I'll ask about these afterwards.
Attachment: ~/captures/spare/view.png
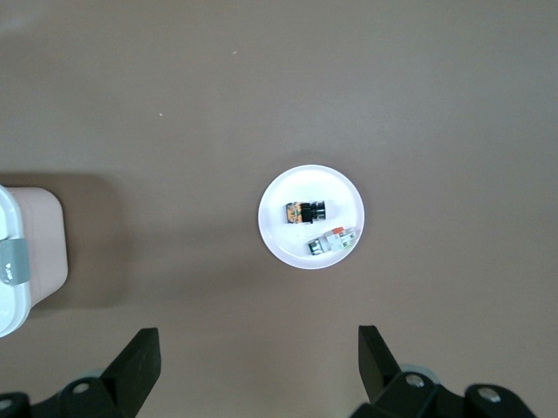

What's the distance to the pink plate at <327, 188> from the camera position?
59.6cm.
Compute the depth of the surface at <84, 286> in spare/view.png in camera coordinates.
63.6cm.
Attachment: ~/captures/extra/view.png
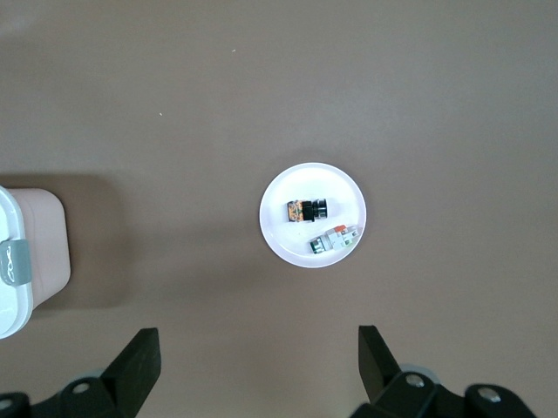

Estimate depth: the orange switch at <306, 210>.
57.4cm.
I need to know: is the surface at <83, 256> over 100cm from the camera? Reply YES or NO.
NO.
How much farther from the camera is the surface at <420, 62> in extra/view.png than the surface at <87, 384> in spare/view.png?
45.6cm.
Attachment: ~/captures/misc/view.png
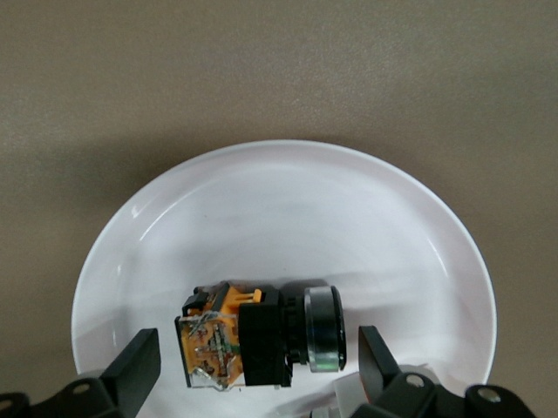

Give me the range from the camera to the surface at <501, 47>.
13.7cm.
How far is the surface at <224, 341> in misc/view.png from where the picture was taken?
13.7cm.
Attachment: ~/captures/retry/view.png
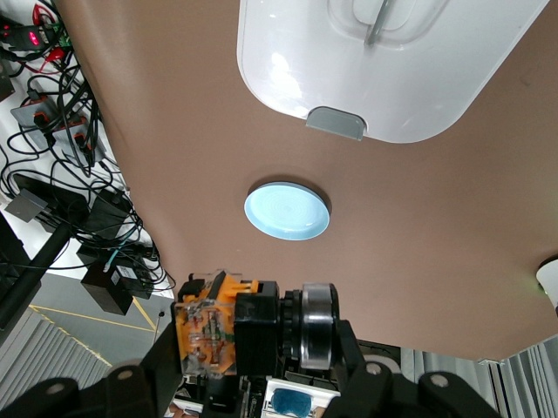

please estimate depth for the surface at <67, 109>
61.3cm.
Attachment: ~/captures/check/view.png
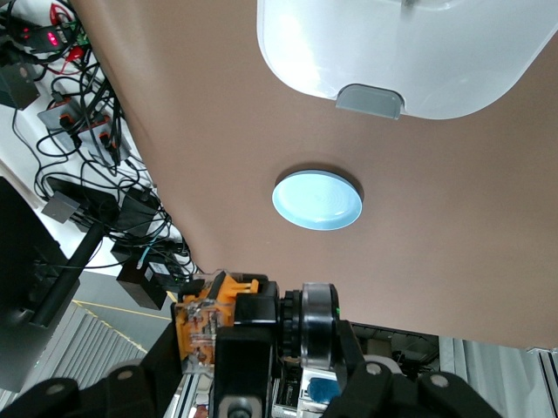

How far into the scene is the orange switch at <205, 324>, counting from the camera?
13.5cm.
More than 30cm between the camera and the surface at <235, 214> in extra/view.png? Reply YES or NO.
YES.
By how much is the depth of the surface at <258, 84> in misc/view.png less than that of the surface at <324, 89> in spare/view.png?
43.9cm.
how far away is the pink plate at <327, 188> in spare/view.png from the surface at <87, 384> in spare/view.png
52.0cm.
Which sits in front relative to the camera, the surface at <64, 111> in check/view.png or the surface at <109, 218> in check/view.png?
The surface at <64, 111> in check/view.png.
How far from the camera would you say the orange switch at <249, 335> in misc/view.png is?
13.5cm.
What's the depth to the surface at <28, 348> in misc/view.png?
16.8cm.
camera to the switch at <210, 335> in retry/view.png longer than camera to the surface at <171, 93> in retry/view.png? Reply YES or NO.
NO.
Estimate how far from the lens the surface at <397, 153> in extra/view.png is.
58.2cm.
